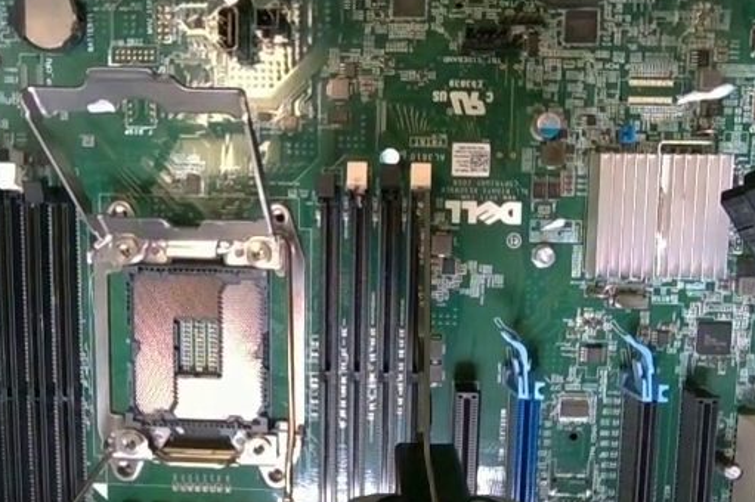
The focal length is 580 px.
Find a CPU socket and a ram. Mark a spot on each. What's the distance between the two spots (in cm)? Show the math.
CPU socket: at (198, 349), depth ≈ 20.9 cm
Ram: at (424, 417), depth ≈ 20.8 cm
Gap in the image plane ≈ 8.5 cm
Depth gap = 20.9 - 20.8 = 0.1 cm
Total distance = √(gap in the image plane² + depth gap²) = √(8.5² + 0.1²) = 8.5 cm
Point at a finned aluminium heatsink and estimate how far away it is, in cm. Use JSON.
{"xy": [656, 214], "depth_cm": 19.1}
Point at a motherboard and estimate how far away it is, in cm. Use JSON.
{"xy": [501, 327], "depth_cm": 20.7}
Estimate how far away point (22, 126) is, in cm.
20.5
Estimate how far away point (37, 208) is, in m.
0.20
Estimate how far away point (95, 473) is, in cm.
20.5
